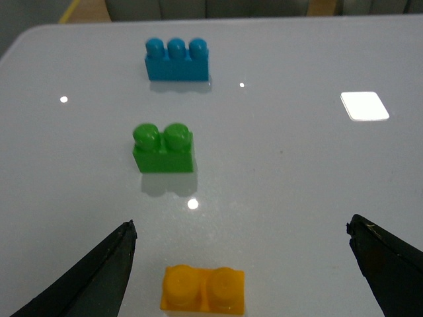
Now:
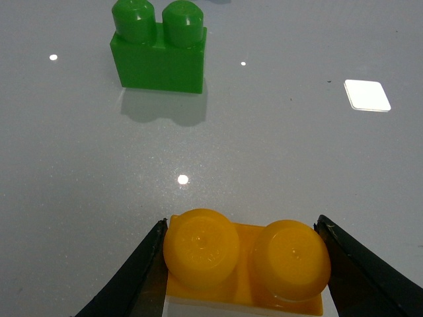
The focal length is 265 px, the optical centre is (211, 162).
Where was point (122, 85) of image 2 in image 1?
[140, 171]
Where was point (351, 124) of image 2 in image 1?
[296, 185]
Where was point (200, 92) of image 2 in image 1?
[192, 171]
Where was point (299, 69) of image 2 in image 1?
[262, 144]
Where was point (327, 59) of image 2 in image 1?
[283, 133]
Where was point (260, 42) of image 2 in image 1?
[234, 124]
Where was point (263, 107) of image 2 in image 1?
[235, 178]
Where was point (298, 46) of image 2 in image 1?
[262, 124]
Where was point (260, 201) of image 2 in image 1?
[232, 247]
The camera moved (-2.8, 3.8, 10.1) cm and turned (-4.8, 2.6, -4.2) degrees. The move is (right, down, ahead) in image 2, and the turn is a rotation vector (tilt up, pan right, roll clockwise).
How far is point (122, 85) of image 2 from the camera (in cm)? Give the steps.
In image 1: (140, 171)
Lens distortion: small
Corrected for the turn = (140, 171) rotated by (4.8, -2.6, 4.2) degrees = (127, 143)
Parallax in y = 143 − 85 = 58 px
Pixels from centre = 143 − 162 = -19 px
Depth = (focal length × move down − pixels from centre × move ahead) / parallax = (265 × 3.8 − (-19) × 10.1) / 58 = (1007 − (-191.9)) / 58 = 1198.9 / 58 = 20.7 cm
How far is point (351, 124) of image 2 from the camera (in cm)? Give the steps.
In image 1: (296, 185)
Lens distortion: small
Corrected for the turn = (296, 185) rotated by (4.8, -2.6, 4.2) degrees = (282, 168)
Parallax in x = 282 − 351 = -69 px
Pixels from centre = 282 − 211 = 71 px
Depth = (focal length × move right − pixels from centre × move ahead) / parallax = (265 × (-2.8) − 71 × 10.1) / (-69) = (-742 − 717.1) / (-69) = -1459.1 / (-69) = 21.1 cm
